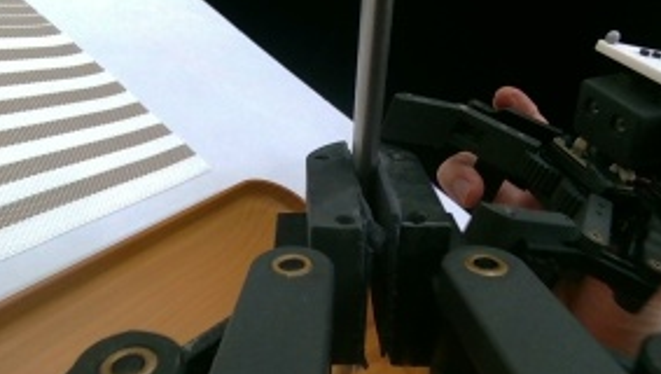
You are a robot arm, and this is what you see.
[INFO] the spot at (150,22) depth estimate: 18 in.
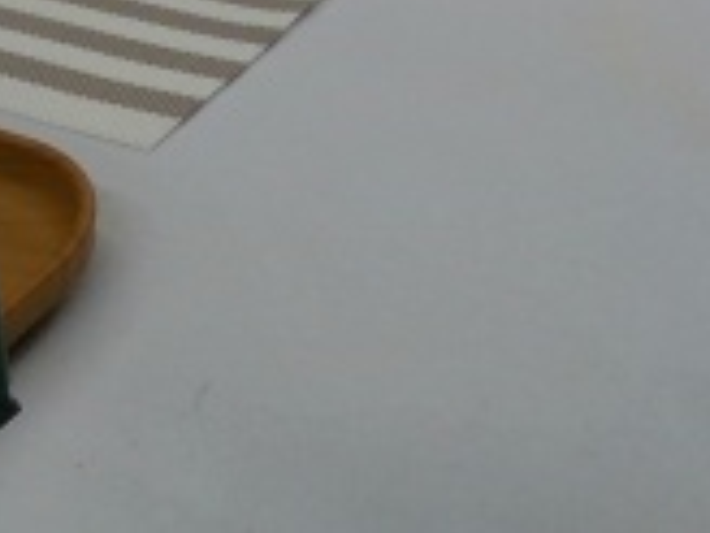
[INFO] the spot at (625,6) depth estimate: 12 in.
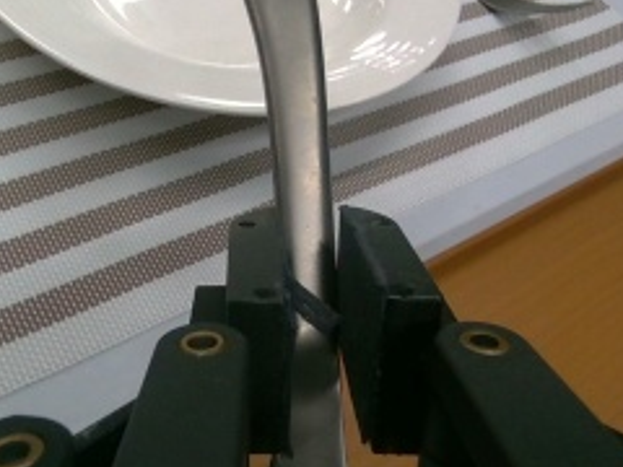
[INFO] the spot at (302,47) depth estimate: 4 in.
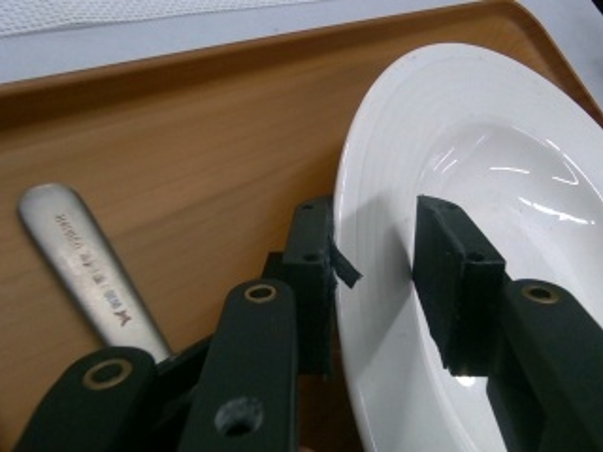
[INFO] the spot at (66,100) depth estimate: 4 in.
